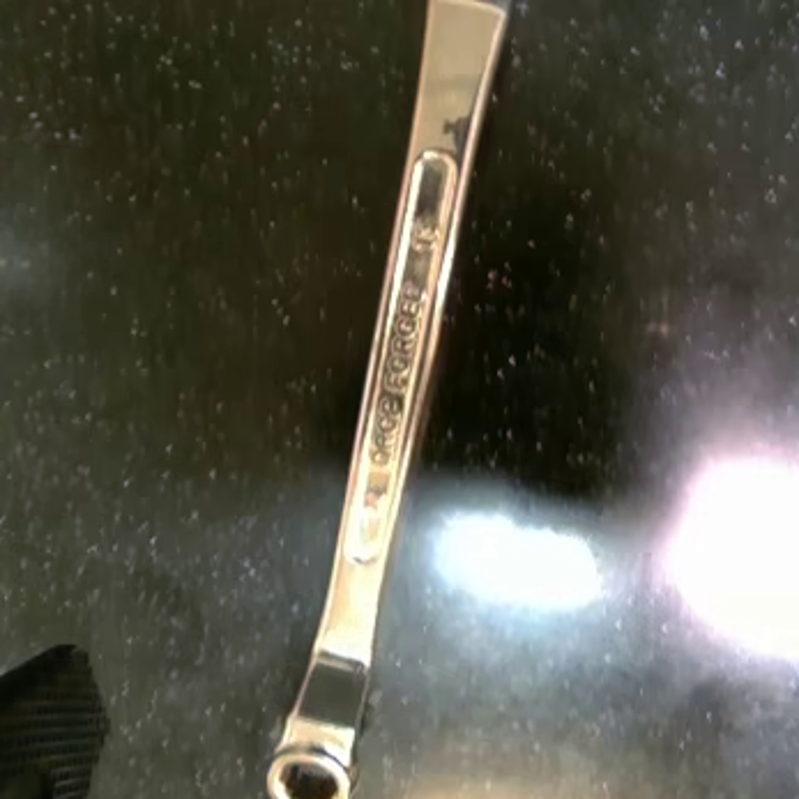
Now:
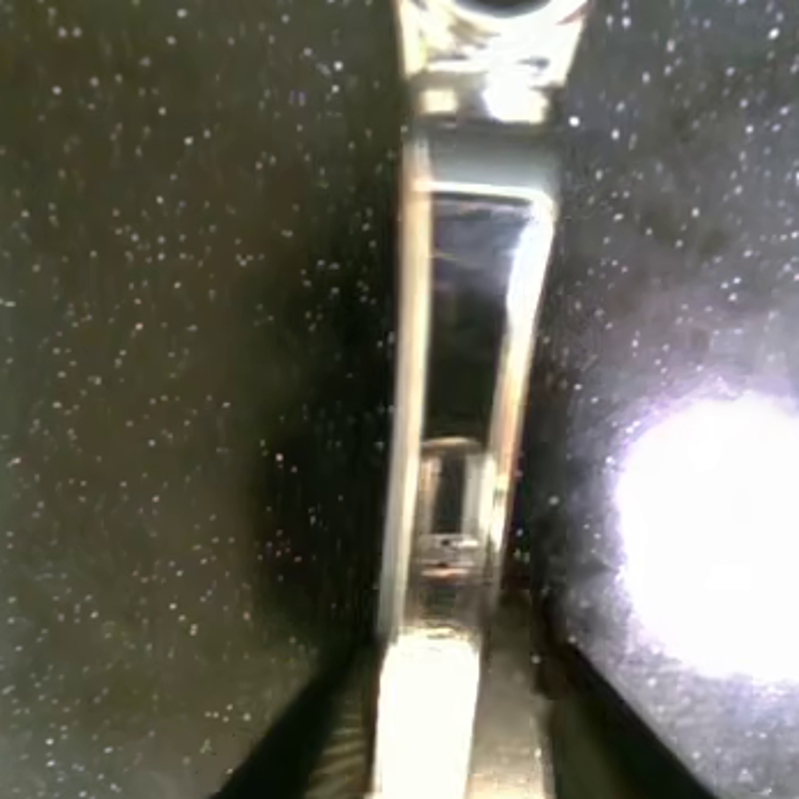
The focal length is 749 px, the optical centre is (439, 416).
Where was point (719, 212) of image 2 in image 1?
[651, 56]
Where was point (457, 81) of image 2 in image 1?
out of view
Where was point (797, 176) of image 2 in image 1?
[703, 34]
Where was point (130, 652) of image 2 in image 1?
[245, 335]
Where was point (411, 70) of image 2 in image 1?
out of view
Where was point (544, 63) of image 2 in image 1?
out of view
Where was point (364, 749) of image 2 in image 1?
on the gripper
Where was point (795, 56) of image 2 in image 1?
out of view
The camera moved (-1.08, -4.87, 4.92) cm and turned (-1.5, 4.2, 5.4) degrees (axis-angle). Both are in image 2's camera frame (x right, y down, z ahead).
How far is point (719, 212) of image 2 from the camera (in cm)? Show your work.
In image 1: (651, 56)
Lens distortion: small
With the camera's turn undone = (651, 56) rotated by (1.5, -4.2, -5.4) degrees = (560, 22)
Shift in y = 22 − 212 = -190 px
Pixels from centre = 22 − 416 = -394 px
Depth = (focal length × move down − pixels from centre × move ahead) / shift = (749 × (-4.87) − (-394) × 4.92) / (-190) = (-3647.63 − (-1938.48)) / (-190) = -1709.15 / (-190) = 9.0 cm
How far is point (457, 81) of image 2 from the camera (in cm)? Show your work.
In image 1: out of view, so can't triangulate
Depth by eye ≈ 8.3 cm
